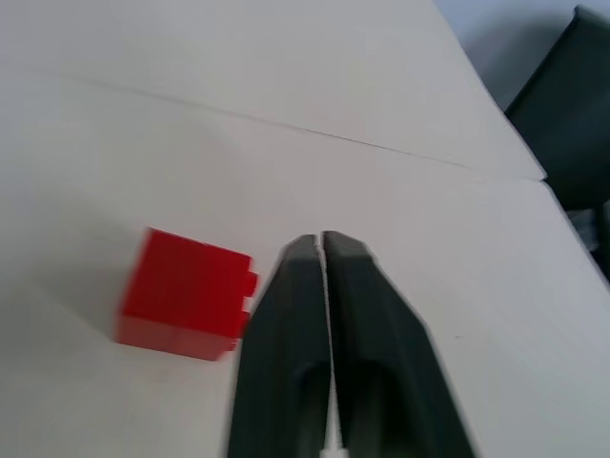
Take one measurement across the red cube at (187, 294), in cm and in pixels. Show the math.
True size ≈ 4.2 cm
Edges: (171, 352), (202, 243)
Size in the image = √((202 - 171)² + (352 - 243)²) = 113 px
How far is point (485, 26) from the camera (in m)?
0.781
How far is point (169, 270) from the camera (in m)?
0.125
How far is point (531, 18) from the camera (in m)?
0.780
